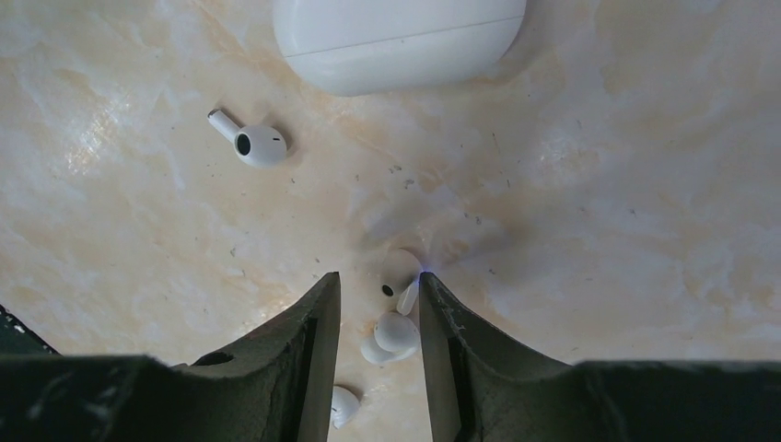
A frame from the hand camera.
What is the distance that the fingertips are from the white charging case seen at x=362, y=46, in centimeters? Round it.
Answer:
around 8 cm
